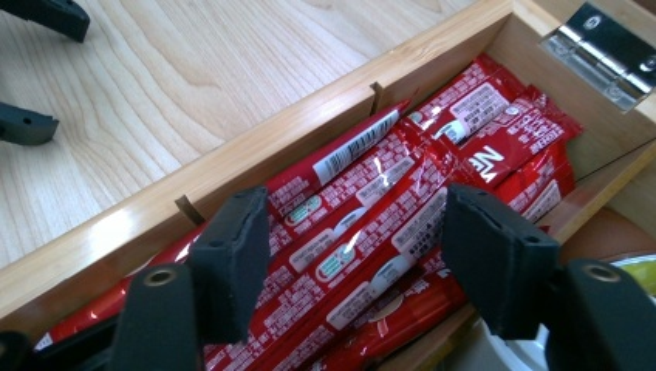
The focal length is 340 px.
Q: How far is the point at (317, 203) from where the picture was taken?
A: 10.7 cm.
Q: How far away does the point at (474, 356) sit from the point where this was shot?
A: 8.9 cm.
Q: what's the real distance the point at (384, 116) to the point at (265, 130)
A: 4.0 cm.
